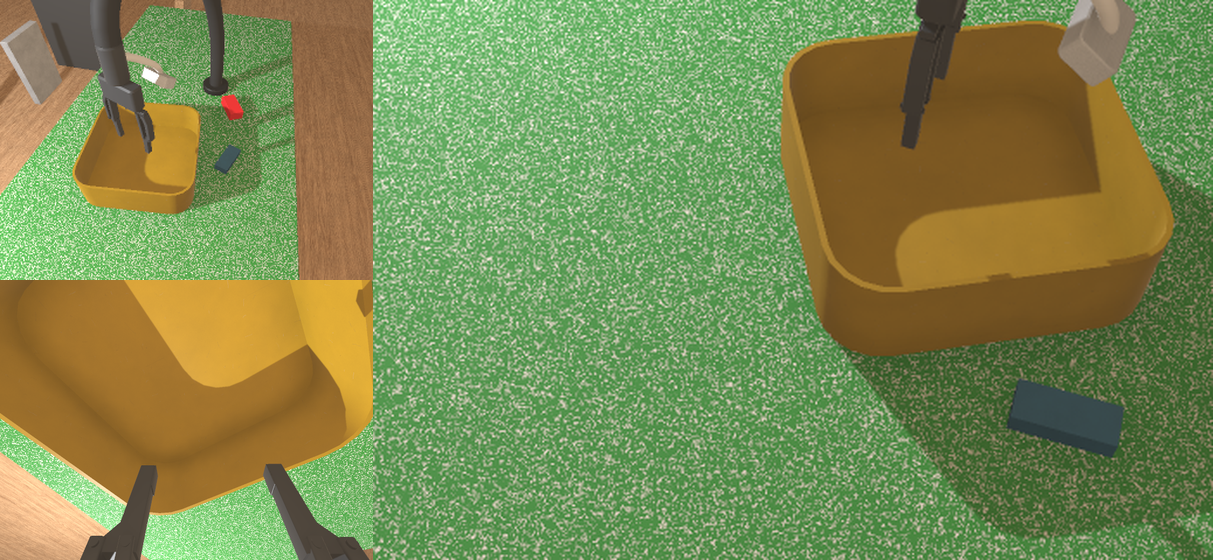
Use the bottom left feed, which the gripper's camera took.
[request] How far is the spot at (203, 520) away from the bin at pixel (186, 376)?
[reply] Looks like 33.4 cm.
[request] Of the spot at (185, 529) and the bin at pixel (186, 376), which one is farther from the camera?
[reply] The spot at (185, 529) is more distant.
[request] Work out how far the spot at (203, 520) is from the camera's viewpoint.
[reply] That's 41.9 cm.
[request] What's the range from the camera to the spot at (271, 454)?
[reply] That's 22.2 cm.
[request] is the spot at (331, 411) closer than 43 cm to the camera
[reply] yes
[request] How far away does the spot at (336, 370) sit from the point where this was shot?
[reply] Roughly 18.9 cm.
